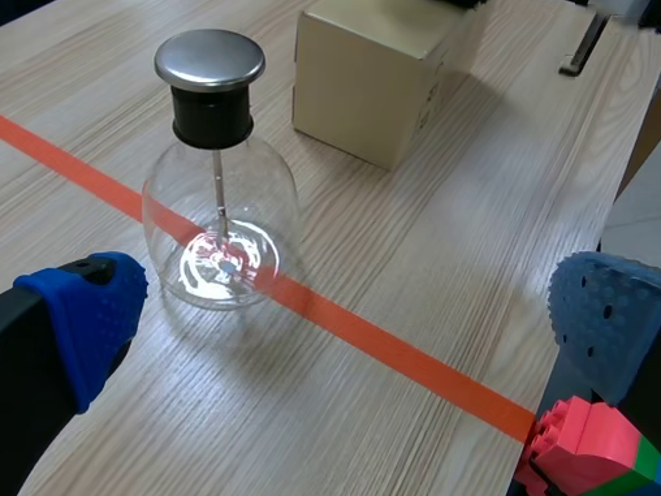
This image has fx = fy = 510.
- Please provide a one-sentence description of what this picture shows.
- A clear, rounded vessel with a black collar and a silver top stands on a wood-grain table crossed by a strip of orange tape, with a beige box behind it and blue-tipped gripper fingers at either side.
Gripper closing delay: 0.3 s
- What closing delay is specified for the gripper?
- The specified closing delay is 0.3 s.
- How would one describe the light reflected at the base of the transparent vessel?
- Bright, glaring highlights
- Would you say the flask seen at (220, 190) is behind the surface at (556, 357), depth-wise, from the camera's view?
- Nope
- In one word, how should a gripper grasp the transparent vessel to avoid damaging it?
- Gently
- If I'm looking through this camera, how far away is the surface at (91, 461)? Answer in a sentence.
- The surface at (91, 461) has a depth from the camera of 25.9 cm.
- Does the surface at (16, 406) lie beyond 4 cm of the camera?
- Yep
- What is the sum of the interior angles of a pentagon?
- 540 degrees
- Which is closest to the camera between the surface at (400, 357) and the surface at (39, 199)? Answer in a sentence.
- Weighing the surface at (400, 357) against the surface at (39, 199) for camera distance, the nearer is the surface at (400, 357).
